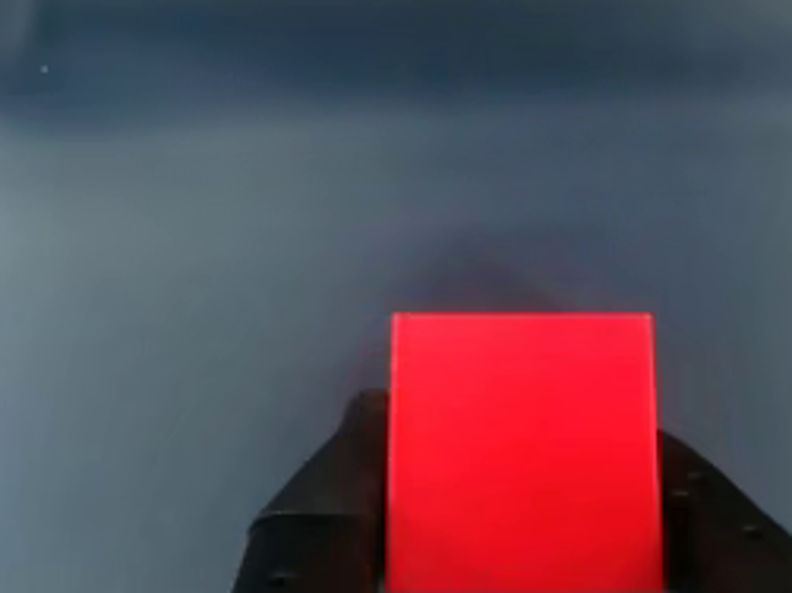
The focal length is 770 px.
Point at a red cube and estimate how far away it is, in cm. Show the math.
Pixel: (522, 449)
Opposite edges: (386, 455), (657, 455)
Size in pixels = 657 - 386 = 271 px
Real size: about 3.6 cm
Distance from the camera = focal length * real size / size in pixels = 770 * 3.6 / 271 = 10.2 cm
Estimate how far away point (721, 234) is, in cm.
13.0
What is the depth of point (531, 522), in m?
0.10
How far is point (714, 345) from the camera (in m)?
0.13
